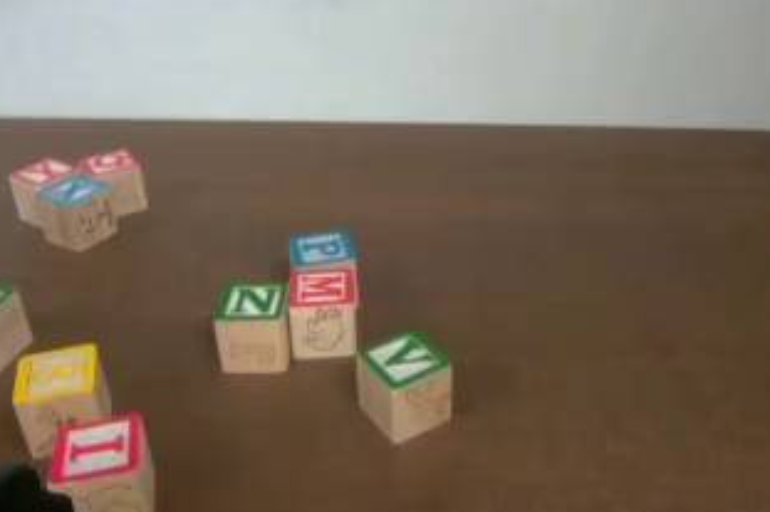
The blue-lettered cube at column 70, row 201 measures 4.1 centimetres across.
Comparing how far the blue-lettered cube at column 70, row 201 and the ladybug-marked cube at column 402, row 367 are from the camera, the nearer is the ladybug-marked cube.
